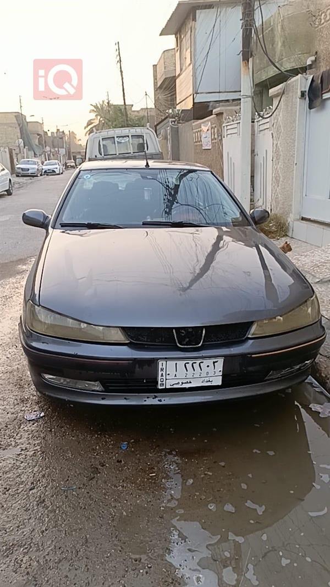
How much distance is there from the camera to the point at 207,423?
275 cm

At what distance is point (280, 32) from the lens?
30.3 ft

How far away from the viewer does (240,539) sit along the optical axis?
1.96 m

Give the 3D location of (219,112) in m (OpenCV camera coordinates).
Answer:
(1.33, -4.44, 11.13)

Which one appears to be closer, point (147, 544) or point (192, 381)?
point (147, 544)

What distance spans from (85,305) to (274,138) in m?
6.80

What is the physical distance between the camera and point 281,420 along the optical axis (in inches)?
111

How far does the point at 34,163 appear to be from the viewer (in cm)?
3572

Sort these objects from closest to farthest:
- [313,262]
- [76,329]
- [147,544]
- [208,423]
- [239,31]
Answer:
[147,544]
[76,329]
[208,423]
[313,262]
[239,31]

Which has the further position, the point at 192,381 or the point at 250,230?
the point at 250,230

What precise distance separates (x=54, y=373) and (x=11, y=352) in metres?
1.59

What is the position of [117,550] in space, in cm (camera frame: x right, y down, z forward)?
(-20, 108, 191)

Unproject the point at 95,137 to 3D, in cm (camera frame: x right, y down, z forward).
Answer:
(-191, -428, 1245)

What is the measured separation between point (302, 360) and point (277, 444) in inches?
20.1

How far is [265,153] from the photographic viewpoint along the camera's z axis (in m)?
8.64

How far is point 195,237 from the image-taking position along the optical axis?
3248mm

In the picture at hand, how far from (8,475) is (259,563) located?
1.33 metres

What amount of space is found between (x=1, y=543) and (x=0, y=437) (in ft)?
2.67

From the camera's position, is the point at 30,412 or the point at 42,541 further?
the point at 30,412

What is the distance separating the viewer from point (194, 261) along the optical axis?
2.82 metres

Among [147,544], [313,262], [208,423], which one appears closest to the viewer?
[147,544]

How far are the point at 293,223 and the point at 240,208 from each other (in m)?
4.00

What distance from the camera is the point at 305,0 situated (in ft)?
26.1
